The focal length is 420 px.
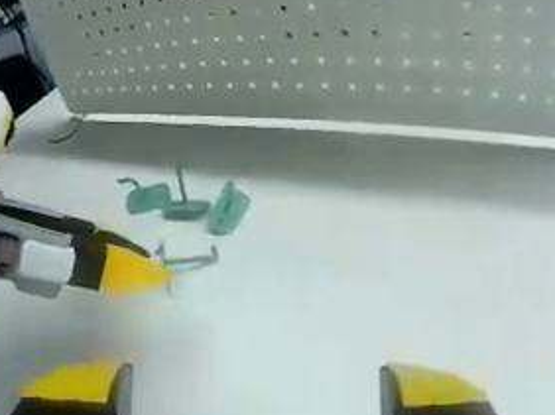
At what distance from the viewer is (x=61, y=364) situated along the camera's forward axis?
0.257 m

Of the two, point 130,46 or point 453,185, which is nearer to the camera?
point 453,185

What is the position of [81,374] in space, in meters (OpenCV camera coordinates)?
(-0.051, 0.046, 0.095)

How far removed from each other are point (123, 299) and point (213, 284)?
7.3 cm

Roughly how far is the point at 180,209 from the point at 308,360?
180mm

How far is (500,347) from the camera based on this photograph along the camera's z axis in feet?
0.692

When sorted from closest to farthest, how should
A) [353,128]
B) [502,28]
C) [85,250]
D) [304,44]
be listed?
[85,250] → [502,28] → [304,44] → [353,128]

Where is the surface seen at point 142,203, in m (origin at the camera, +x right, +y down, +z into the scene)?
(-0.124, -0.003, 0.370)

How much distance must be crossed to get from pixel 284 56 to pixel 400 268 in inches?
8.50

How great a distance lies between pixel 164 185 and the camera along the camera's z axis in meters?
0.376

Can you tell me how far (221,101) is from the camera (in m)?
0.432

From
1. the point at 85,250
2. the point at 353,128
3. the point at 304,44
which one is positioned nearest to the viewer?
the point at 85,250

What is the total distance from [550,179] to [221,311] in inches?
11.01

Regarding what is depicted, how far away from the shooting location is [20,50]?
87.08 inches

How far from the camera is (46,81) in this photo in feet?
7.596

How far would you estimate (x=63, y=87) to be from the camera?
1.701 feet

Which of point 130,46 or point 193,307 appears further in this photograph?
point 130,46

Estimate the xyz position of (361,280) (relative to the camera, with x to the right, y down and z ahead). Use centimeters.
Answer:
(5.6, 4.9, 27.2)

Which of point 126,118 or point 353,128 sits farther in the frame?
point 126,118

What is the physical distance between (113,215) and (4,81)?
2.552 meters

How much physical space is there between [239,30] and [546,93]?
282 millimetres

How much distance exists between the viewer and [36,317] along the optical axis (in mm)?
294

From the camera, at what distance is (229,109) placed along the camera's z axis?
1.425 ft
